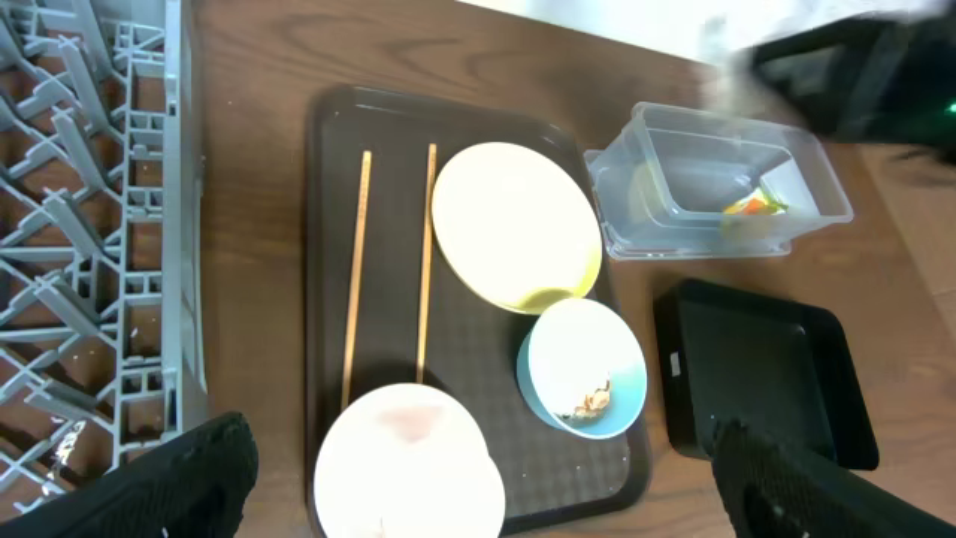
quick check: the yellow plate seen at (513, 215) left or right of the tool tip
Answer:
Right
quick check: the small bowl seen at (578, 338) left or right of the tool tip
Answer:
Right
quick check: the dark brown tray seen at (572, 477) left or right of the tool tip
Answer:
Right
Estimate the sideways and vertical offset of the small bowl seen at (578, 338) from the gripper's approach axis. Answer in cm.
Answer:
Right 9.2 cm and down 19.0 cm
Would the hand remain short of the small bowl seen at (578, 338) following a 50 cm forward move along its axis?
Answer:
No
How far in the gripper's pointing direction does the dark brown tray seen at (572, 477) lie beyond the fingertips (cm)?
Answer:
22.8 cm
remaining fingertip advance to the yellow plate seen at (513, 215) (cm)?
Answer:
39.7 cm
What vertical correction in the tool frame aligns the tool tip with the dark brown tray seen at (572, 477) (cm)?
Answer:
Down 27.5 cm
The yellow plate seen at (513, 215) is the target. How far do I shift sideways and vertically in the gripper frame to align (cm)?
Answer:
Right 3.2 cm and down 9.6 cm
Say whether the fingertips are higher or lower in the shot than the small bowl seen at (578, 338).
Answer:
Lower
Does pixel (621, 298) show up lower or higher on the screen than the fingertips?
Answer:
Higher
